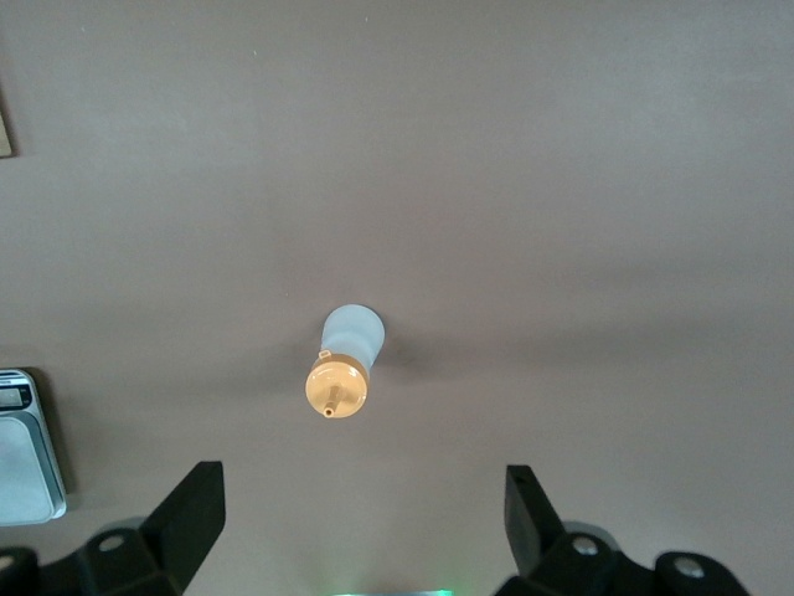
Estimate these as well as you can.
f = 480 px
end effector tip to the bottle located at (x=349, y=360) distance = 0.25 m
